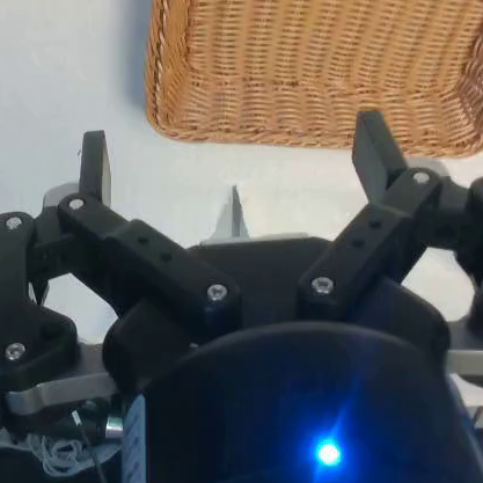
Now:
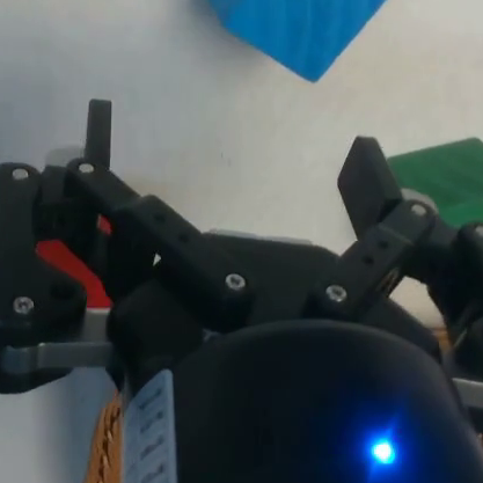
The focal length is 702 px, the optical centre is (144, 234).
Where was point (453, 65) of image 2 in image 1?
out of view
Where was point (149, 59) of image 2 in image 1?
out of view
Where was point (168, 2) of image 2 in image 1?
out of view
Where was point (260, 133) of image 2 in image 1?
out of view
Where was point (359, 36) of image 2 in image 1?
out of view
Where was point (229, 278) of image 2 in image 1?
moved
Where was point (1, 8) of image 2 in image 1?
out of view
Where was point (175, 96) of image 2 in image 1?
out of view
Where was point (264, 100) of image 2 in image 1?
out of view
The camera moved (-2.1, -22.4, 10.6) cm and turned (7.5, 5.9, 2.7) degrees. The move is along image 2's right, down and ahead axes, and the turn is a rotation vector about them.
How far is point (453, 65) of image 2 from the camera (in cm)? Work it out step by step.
In image 1: out of view, so can't triangulate
Depth by eye ≈ 34.6 cm
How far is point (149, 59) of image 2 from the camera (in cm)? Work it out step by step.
In image 1: out of view, so can't triangulate
Depth by eye ≈ 32.6 cm
